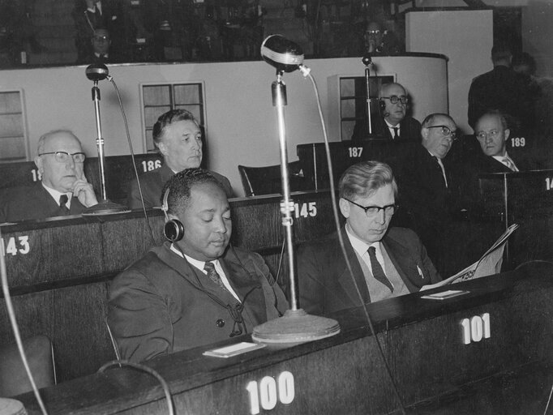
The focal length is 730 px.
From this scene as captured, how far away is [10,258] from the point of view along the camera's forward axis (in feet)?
10.9

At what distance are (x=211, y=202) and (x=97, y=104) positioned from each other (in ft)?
5.65

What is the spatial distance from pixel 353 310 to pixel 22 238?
1849 millimetres

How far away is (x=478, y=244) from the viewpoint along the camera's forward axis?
187 inches

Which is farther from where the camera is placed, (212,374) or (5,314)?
(5,314)

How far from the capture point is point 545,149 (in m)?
8.24

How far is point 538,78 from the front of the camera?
11.2 m

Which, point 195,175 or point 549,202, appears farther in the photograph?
point 549,202

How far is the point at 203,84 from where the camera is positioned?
366 inches

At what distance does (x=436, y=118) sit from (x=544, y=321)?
326 centimetres

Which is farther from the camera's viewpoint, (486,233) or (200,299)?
(486,233)

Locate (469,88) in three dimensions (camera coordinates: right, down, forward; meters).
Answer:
(2.95, -1.82, 11.24)

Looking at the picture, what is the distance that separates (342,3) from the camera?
38.4 feet

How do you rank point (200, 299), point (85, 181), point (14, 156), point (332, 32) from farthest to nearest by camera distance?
point (332, 32) → point (14, 156) → point (85, 181) → point (200, 299)

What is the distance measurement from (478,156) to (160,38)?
5967 mm

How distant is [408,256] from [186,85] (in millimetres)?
6646

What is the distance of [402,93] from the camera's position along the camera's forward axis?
269 inches

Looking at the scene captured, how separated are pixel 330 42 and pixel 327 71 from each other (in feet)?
4.79

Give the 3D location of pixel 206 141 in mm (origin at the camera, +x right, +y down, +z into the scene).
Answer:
(-901, -848, 9422)

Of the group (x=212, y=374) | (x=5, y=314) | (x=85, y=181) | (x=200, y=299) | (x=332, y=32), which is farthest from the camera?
(x=332, y=32)

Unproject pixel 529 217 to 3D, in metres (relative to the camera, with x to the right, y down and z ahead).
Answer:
(1.48, 0.06, 4.30)

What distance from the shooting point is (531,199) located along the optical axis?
4.32 m

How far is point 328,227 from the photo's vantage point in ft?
13.9
